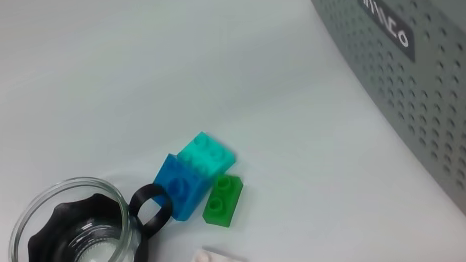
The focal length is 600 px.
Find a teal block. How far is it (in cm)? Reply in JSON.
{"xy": [204, 154], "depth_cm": 39.9}
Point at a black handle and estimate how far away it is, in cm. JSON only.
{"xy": [151, 191], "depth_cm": 36.2}
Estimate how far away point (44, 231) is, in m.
0.375
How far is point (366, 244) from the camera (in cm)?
34.0
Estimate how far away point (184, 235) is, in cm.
37.8
